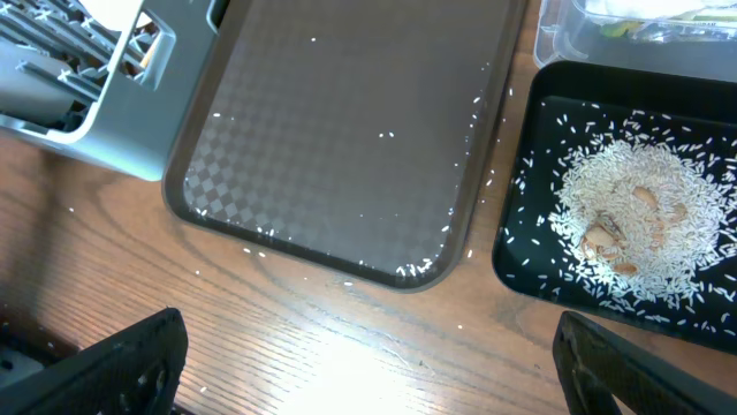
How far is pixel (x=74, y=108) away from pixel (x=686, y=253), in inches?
Straight line: 23.7 in.
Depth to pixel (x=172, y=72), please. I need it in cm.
Roughly 36.0 cm from the viewpoint.
